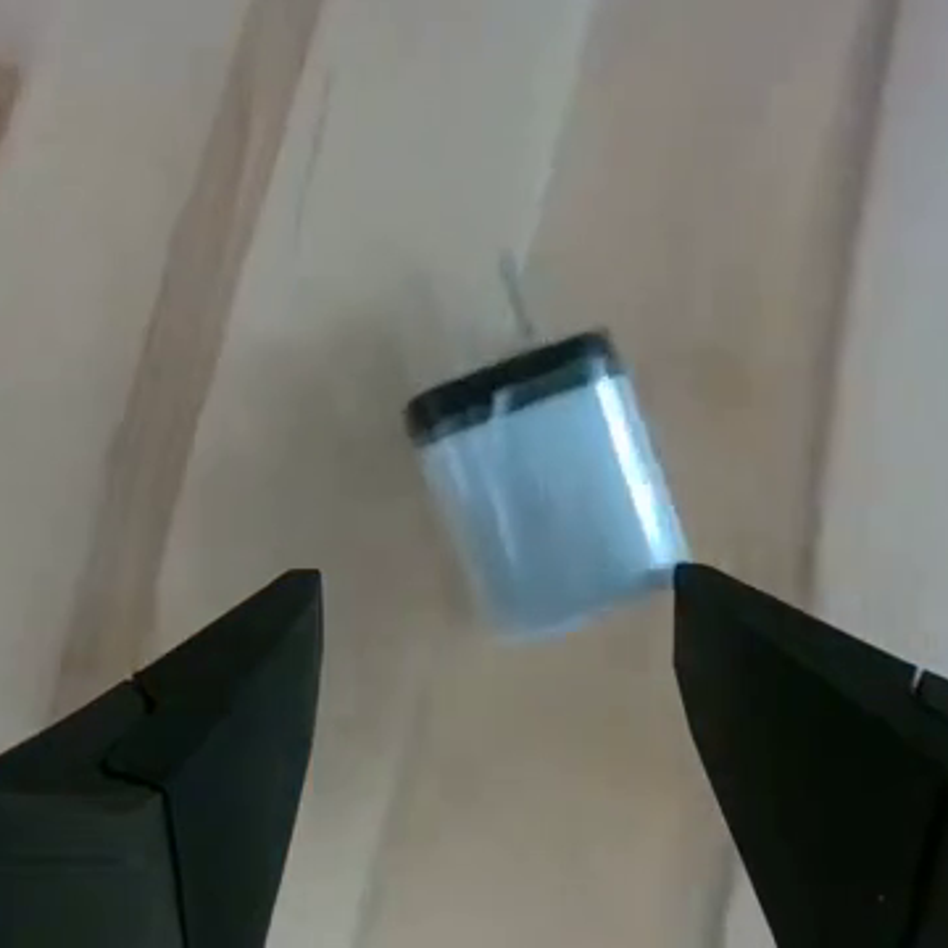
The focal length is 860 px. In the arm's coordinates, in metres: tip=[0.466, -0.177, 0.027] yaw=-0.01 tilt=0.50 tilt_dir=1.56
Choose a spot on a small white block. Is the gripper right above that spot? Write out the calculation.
Small white block: pixel (546, 501)
Where the gripper would land: (515, 614)
Error right in the picture ~ 0.004 m
Error up in the picture ~ 0.015 m
Picture right, in the arm's axes = (cos(yaw), sin(yaw)) = (cos(-0.01), sin(-0.01)) = (1.000, -0.010)
Picture up, in the arm's axes = (-sin(yaw), cos(yaw)) = (0.010, 1.000)
Move = error right * picture right + error up * picture up = 0.004 * (1.000, -0.010) + 0.015 * (0.010, 1.000) = (0.004, 0.015) m
Goal = tip + move = (0.466, -0.177) + (0.004, 0.015) = (0.470, -0.162) m
Length of the move = sqrt(0.004**2 + 0.015**2) = 0.016 m
Lined up (within 0.02 m)? 0.016 < 0.02, so yes
